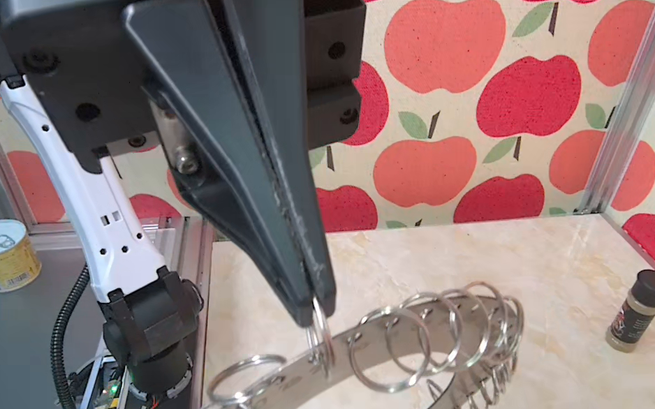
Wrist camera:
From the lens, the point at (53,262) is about 71.1 cm away.
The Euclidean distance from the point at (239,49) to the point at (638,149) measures 91.0 cm.
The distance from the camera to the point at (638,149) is 82.2 cm.
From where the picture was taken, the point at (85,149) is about 15.2 cm away.
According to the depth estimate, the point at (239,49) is 12.1 cm from the camera.
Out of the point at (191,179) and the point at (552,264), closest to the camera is the point at (191,179).
